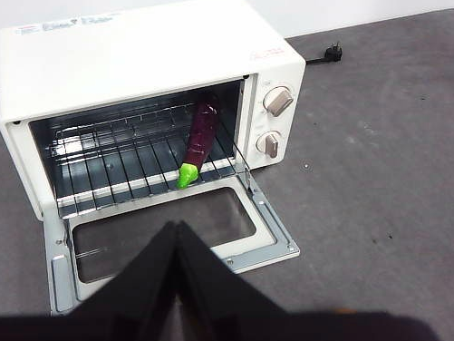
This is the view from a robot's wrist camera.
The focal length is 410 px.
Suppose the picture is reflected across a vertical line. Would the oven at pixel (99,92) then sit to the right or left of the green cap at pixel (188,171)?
right

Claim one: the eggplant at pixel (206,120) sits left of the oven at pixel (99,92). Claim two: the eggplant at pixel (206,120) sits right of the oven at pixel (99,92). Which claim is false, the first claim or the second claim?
the first claim

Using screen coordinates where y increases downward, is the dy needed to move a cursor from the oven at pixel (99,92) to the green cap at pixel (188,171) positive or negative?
positive

